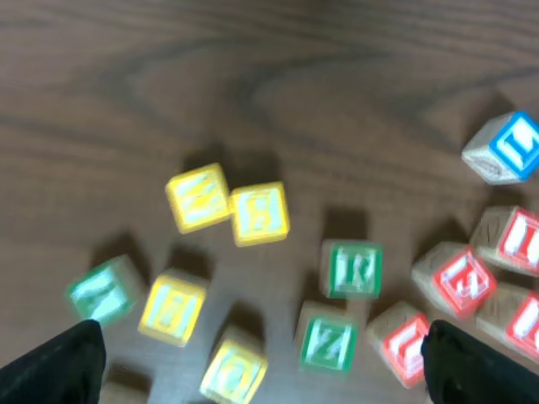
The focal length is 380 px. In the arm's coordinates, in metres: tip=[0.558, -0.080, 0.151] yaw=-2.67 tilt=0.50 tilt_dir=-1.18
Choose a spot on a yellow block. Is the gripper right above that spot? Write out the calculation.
Yellow block: pixel (177, 295)
Going straight down, the gripper lands at: (248, 270)
Offset right in the picture ≈ -0.040 m
Offset up in the picture ≈ -0.011 m
Picture right, in the arm's axes = (cos(yaw), sin(yaw)) = (cos(-2.67), sin(-2.67)) = (-0.891, -0.454)
Picture up, in the arm's axes = (-sin(yaw), cos(yaw)) = (0.454, -0.891)
Move = offset right × picture right + offset up × picture up = -0.040 × (-0.891, -0.454) + (-0.011) × (0.454, -0.891) = (0.031, 0.028) m
New position = tip + move = (0.558, -0.080) + (0.031, 0.028) = (0.589, -0.052) m
Distance to move = √(0.031² + 0.028²) = 0.042 m
Lined up (within 0.02 m)? 0.042 ≥ 0.02, so no
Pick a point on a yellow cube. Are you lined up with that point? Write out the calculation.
Yellow cube: pixel (196, 192)
Going straight down, the gripper lands at: (248, 270)
Offset right in the picture ≈ -0.029 m
Offset up in the picture ≈ 0.049 m
Picture right, in the arm's axes = (cos(yaw), sin(yaw)) = (cos(-2.67), sin(-2.67)) = (-0.891, -0.454)
Picture up, in the arm's axes = (-sin(yaw), cos(yaw)) = (0.454, -0.891)
Move = offset right × picture right + offset up × picture up = -0.029 × (-0.891, -0.454) + 0.049 × (0.454, -0.891) = (0.048, -0.030) m
New position = tip + move = (0.558, -0.080) + (0.048, -0.030) = (0.606, -0.110) m
Distance to move = √(0.048² + (-0.030)²) = 0.057 m
Lined up (within 0.02 m)? 0.057 ≥ 0.02, so no
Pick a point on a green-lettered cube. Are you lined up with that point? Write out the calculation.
Green-lettered cube: pixel (352, 257)
Going straight down, the gripper lands at: (248, 270)
Offset right in the picture ≈ 0.060 m
Offset up in the picture ≈ 0.012 m
Picture right, in the arm's axes = (cos(yaw), sin(yaw)) = (cos(-2.67), sin(-2.67)) = (-0.891, -0.454)
Picture up, in the arm's axes = (-sin(yaw), cos(yaw)) = (0.454, -0.891)
Move = offset right × picture right + offset up × picture up = 0.060 × (-0.891, -0.454) + 0.012 × (0.454, -0.891) = (-0.048, -0.038) m
New position = tip + move = (0.558, -0.080) + (-0.048, -0.038) = (0.510, -0.118) m
Distance to move = √((-0.048)² + (-0.038)²) = 0.061 m
Lined up (within 0.02 m)? 0.061 ≥ 0.02, so no
